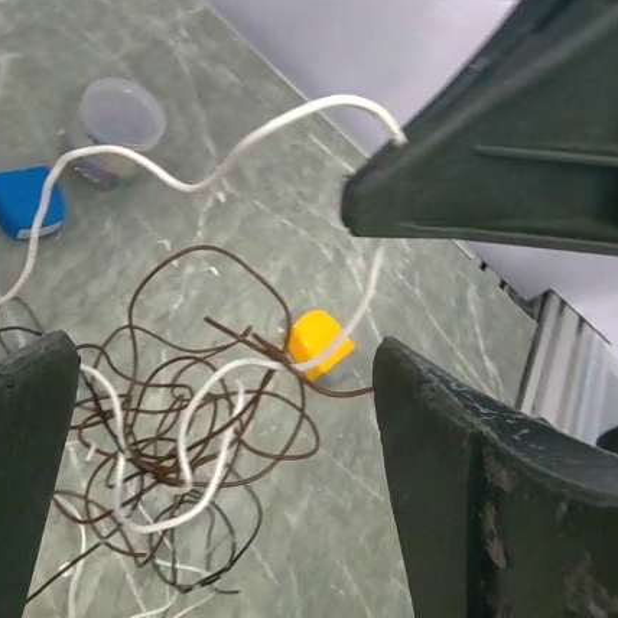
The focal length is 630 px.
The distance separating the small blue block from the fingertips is 11.5 inches.
